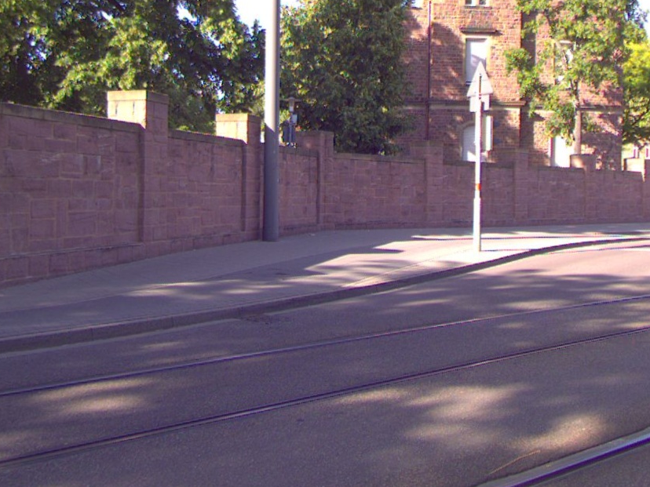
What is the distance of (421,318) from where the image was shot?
29.5ft

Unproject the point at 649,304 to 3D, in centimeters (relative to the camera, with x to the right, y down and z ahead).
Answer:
(419, 75, 1038)

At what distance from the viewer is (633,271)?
13.8 m

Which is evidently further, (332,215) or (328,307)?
(332,215)

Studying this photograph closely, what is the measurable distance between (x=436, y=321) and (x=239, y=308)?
89.8 inches

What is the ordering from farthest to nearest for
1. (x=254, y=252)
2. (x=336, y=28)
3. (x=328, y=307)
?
(x=336, y=28)
(x=254, y=252)
(x=328, y=307)

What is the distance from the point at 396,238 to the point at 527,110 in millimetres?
25433

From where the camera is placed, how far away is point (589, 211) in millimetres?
31687

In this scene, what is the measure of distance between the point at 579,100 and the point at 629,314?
37.9 m

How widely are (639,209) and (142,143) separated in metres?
27.6

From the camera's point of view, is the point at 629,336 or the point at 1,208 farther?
the point at 1,208

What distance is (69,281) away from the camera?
989 cm

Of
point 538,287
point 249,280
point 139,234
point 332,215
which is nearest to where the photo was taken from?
point 249,280

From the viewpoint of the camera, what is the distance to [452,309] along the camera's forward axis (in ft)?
31.3

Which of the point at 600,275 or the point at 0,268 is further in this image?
the point at 600,275

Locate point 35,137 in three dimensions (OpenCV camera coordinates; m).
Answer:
(-3.96, -1.39, 10.26)

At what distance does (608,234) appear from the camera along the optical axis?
23.4 m

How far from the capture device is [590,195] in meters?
31.7

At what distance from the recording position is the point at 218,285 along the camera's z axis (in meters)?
9.98

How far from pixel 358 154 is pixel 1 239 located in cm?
1389

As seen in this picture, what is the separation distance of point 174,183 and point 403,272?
4.48 m

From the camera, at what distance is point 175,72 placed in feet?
105

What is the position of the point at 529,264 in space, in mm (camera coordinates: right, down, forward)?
(3745, 360, 14546)
